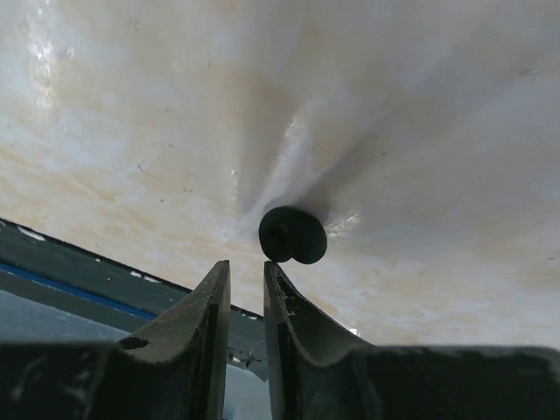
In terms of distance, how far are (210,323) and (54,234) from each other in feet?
0.489

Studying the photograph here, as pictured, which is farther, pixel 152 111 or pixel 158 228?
pixel 158 228

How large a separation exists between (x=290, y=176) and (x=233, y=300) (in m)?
0.121

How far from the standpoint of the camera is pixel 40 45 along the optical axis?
96 millimetres

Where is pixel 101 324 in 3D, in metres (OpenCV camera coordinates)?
(-0.144, 0.092, 0.295)

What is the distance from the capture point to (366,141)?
10.5 cm

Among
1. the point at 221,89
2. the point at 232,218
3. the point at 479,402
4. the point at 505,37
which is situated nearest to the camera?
the point at 479,402

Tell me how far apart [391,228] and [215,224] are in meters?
0.068

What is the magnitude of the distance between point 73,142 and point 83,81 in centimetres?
3.1

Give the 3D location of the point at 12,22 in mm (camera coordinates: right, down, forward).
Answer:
(-68, -47, 91)

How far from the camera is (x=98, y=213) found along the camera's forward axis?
0.541 feet

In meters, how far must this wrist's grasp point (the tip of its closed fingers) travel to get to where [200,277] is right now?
0.063

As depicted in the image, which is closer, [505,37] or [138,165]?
[505,37]

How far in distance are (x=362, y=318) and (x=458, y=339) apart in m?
0.052

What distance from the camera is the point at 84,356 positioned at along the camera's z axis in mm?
32

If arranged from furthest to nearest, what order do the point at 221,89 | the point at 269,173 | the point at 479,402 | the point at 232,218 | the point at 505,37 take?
the point at 232,218 → the point at 269,173 → the point at 221,89 → the point at 505,37 → the point at 479,402

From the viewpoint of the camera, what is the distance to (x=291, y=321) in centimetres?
8.3

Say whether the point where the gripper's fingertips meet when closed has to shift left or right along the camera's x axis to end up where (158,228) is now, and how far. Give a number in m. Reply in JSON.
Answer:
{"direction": "left", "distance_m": 0.041}

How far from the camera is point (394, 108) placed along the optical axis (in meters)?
0.095

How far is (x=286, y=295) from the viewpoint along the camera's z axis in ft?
0.332

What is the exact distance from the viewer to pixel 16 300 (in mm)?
287

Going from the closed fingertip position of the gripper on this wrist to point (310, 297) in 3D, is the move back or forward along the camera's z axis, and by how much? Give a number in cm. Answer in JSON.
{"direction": "forward", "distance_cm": 4.9}

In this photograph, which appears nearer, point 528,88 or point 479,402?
point 479,402

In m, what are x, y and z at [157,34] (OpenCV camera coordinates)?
(-0.029, -0.042, 0.088)

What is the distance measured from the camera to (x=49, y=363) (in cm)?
3.1

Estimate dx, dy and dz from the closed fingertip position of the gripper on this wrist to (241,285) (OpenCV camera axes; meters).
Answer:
(-0.008, 0.019, 0.052)

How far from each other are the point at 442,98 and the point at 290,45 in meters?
0.037
